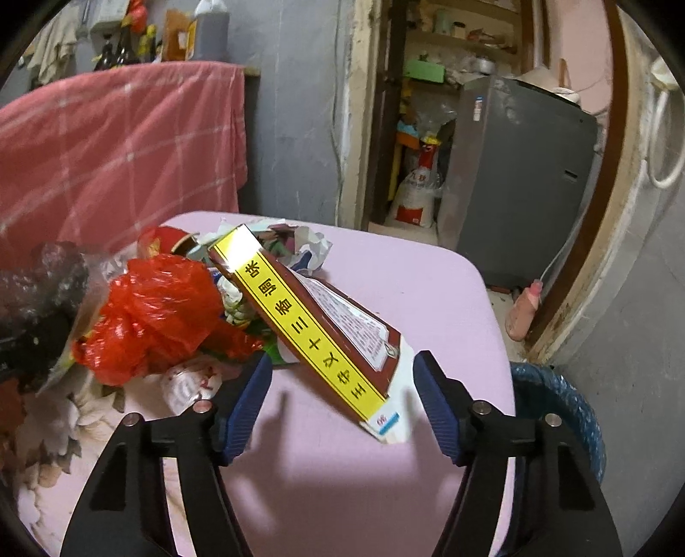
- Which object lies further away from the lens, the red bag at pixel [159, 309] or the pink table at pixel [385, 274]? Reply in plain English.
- The pink table, it's more distant.
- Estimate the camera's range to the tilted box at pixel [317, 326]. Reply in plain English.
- 124 millimeters, roughly.
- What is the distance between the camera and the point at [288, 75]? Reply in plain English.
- Estimated at 434 millimeters.
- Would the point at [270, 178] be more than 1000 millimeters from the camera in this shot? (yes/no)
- no
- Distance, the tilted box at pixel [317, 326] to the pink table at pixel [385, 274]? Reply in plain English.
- 144 millimeters
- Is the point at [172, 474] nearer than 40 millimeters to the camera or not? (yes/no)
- no
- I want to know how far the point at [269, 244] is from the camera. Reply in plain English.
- Looks like 209 millimeters.
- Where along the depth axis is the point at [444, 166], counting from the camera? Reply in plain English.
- The camera is 1263 millimeters from the point at [444, 166].
